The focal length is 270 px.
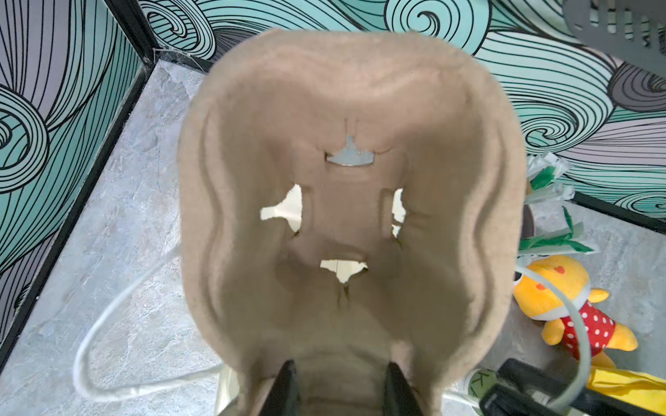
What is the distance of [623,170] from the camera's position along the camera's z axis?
1.671 feet

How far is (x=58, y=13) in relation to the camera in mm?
365

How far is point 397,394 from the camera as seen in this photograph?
0.075 meters

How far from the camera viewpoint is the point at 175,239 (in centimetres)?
41.7

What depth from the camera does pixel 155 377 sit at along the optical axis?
0.369m

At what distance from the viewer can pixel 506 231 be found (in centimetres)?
7.9

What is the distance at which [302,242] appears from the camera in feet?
0.413

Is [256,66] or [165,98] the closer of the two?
[256,66]

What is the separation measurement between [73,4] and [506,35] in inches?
22.67

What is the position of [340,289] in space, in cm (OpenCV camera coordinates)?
(0.3, 3.2, 11.4)

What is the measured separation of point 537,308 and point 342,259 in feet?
1.525

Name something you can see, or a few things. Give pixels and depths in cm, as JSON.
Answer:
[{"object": "carrier", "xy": [331, 135], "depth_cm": 11.0}]

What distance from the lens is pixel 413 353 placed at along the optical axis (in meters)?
0.092

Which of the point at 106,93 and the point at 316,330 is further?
the point at 106,93

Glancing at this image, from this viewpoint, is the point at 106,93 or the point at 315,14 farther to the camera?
the point at 106,93

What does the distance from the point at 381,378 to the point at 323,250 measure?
0.056 metres

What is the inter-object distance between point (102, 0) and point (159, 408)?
553 millimetres

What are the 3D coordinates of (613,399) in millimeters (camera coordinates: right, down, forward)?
(130, 83, 123)
